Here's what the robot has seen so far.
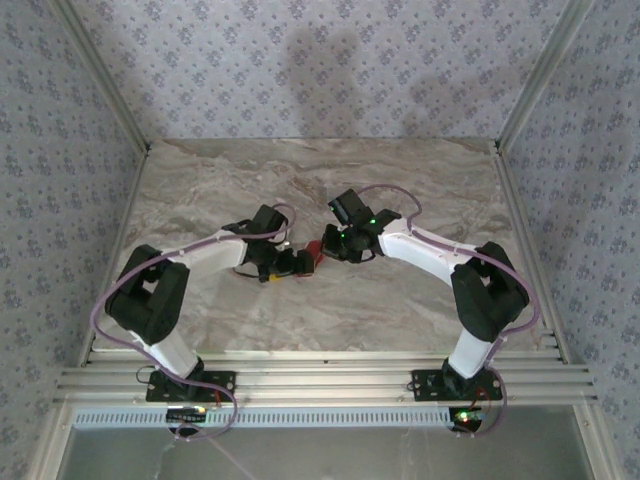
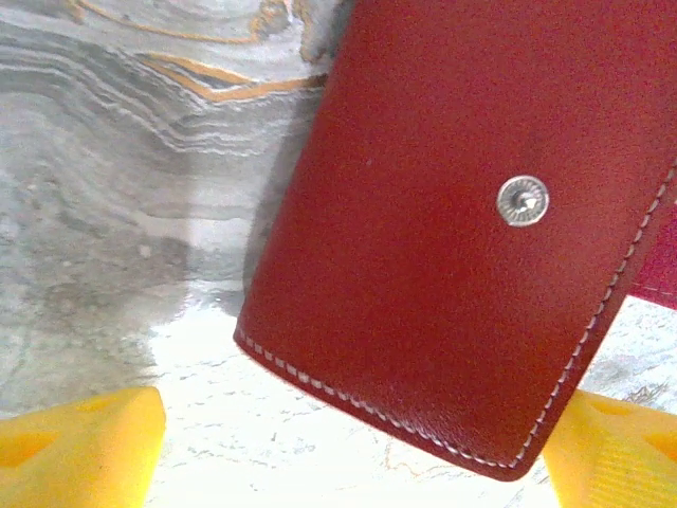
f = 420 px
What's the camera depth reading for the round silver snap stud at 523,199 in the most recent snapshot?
7.5 centimetres.
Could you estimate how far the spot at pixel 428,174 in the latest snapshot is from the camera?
7.9 centimetres.
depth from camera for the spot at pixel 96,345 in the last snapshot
9.2 centimetres.
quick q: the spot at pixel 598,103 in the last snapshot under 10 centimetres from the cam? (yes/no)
Yes.
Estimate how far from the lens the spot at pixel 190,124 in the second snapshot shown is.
8.8 centimetres.
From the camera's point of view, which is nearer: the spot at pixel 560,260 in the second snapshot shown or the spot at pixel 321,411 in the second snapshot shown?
The spot at pixel 560,260 in the second snapshot shown.
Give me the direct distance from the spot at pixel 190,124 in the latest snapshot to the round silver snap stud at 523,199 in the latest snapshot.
6.9 centimetres.
